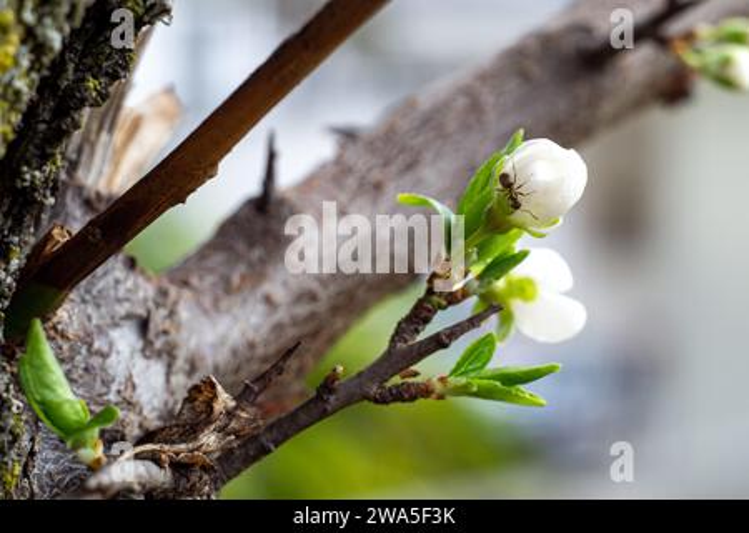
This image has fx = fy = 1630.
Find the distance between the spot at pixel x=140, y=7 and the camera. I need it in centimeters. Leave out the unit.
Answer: 16.5
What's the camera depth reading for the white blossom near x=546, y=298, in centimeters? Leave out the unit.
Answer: 19.2
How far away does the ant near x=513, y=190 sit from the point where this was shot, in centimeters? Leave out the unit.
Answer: 17.3
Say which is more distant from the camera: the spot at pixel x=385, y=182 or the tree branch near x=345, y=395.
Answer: spot at pixel x=385, y=182
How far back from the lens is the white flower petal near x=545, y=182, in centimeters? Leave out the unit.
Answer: 16.9
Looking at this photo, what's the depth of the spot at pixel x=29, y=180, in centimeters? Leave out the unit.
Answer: 16.6
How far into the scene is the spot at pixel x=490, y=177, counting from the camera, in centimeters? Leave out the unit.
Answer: 17.9
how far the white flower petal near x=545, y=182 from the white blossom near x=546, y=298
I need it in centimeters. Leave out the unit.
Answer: 2.6
